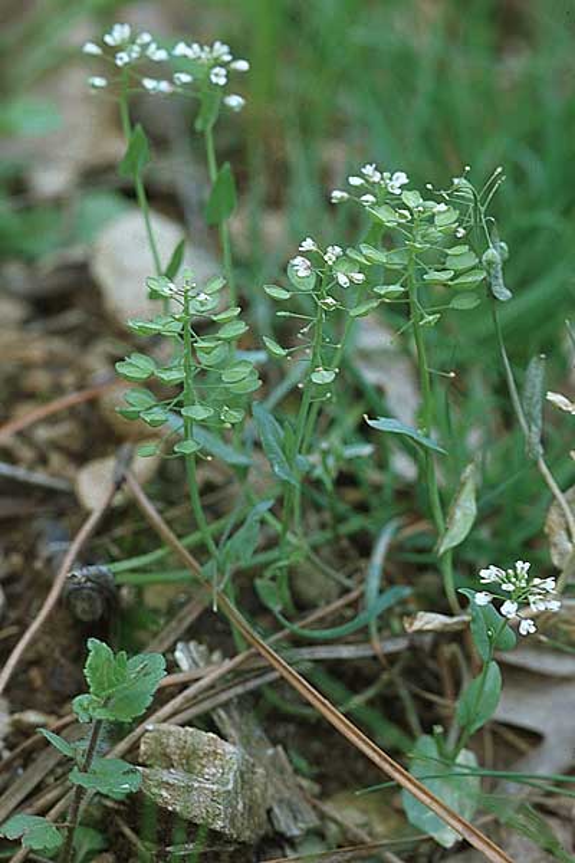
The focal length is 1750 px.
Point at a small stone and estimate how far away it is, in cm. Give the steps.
Location: (204, 781)
Edge pixels: (141, 740), (266, 822)
Apparent size = sqrt((266 - 141)^2 + (822 - 740)^2) = 149 px
Actual size: about 4.0 cm
Distance from the camera = focal length * actual size / apparent size = 1750 * 4.0 / 149 = 47.0 cm
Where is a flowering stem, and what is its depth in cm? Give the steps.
Location: (427, 427)
Edge pixels: (410, 249), (453, 612)
Apparent size = sqrt((453 - 410)^2 + (612 - 249)^2) = 366 px
Actual size: about 10.3 cm
Distance from the camera = focal length * actual size / apparent size = 1750 * 10.3 / 366 = 49.2 cm
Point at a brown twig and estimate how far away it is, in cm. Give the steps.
Location: (324, 702)
Edge pixels: (128, 483), (511, 860)
Apparent size = sqrt((511 - 128)^2 + (860 - 483)^2) = 537 px
Actual size: about 14.8 cm
Distance from the camera = focal length * actual size / apparent size = 1750 * 14.8 / 537 = 48.2 cm
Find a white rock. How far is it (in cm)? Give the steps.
Location: (137, 262)
Edge pixels: (98, 285), (183, 235)
Apparent size = sqrt((183 - 98)^2 + (285 - 235)^2) = 99 px
Actual size: about 3.8 cm
Distance from the camera = focal length * actual size / apparent size = 1750 * 3.8 / 99 = 67.2 cm
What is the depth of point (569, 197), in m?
0.691
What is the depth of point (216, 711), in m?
0.508
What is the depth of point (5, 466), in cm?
59.9
